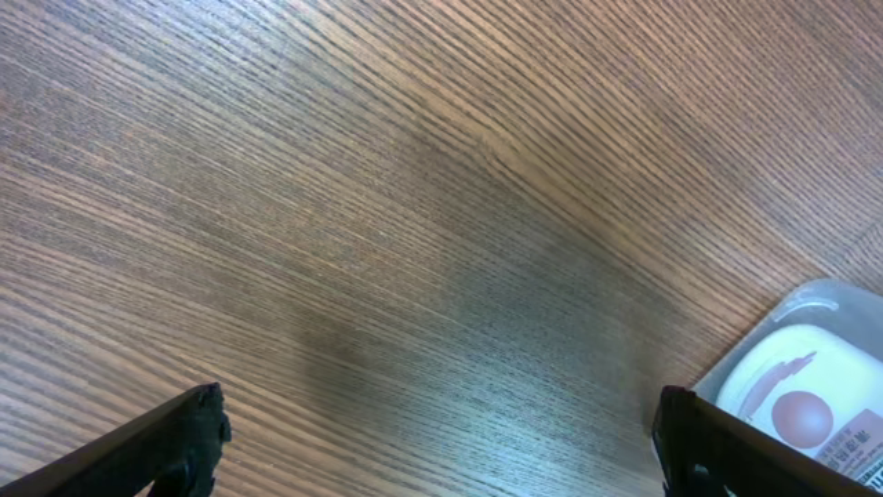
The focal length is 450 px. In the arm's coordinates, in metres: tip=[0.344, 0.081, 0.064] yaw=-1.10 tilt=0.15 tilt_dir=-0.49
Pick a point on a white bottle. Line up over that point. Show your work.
White bottle: pixel (777, 394)
Spot straight below the gripper: (414, 265)
Offset right in the picture ≈ 0.149 m
Offset up in the picture ≈ -0.054 m
Picture right, in the arm's axes = (cos(yaw), sin(yaw)) = (cos(-1.10), sin(-1.10)) = (0.454, -0.891)
Picture up, in the arm's axes = (-sin(yaw), cos(yaw)) = (0.891, 0.454)
Move = offset right × picture right + offset up × picture up = 0.149 × (0.454, -0.891) + (-0.054) × (0.891, 0.454) = (0.020, -0.157) m
New position = tip + move = (0.344, 0.081) + (0.020, -0.157) = (0.364, -0.076) m
Distance to move = √(0.020² + (-0.157)²) = 0.158 m
Lined up before moving (within 0.02 m)? 0.158 ≥ 0.02, so no
